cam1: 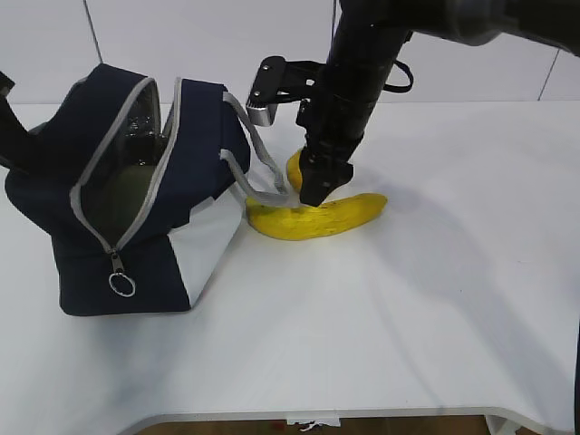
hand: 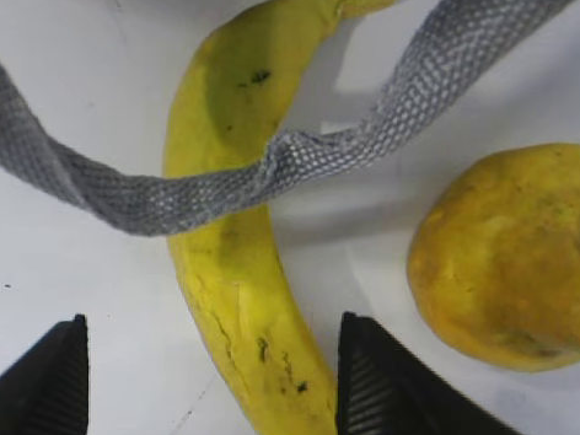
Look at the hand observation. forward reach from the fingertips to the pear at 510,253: 4cm.
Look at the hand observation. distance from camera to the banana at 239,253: 18cm.
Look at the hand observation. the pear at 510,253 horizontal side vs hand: Right.
